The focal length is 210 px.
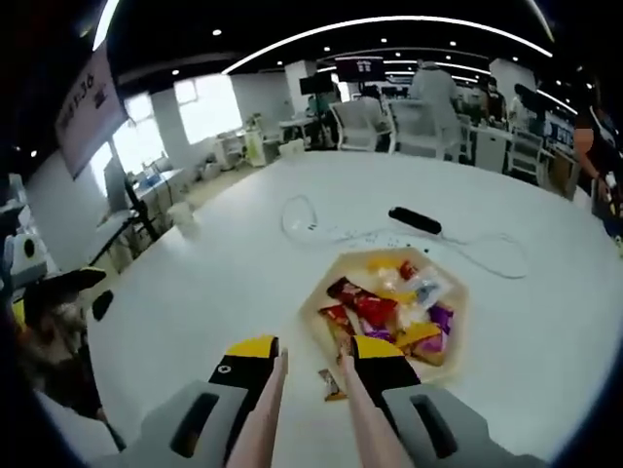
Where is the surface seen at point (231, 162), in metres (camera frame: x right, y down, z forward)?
(-1.817, -1.715, 3.977)

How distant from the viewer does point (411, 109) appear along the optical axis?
1177 mm

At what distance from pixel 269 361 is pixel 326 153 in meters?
0.950

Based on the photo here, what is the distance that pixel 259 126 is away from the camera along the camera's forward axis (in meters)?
3.114

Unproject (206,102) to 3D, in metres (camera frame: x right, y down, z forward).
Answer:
(-2.540, -3.255, 3.535)

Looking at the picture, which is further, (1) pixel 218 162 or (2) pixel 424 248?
(1) pixel 218 162

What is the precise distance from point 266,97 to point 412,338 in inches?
244.72

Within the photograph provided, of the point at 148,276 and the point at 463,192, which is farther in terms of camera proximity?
the point at 463,192

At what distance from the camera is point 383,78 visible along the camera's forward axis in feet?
6.008

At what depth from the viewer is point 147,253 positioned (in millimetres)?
484

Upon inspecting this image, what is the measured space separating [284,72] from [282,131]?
143.76 inches

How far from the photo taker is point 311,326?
225 millimetres

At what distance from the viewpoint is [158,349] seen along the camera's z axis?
230 millimetres

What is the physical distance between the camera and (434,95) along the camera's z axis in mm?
1072

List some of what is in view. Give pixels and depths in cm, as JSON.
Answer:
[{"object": "table", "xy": [195, 292], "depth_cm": 33.0}, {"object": "small snack packet", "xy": [330, 385], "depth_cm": 18.0}, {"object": "hexagonal tray", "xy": [327, 283], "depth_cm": 27.1}]

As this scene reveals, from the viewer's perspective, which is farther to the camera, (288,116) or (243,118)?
(288,116)

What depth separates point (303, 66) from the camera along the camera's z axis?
414.5 cm

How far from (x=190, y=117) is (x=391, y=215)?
501.0 cm
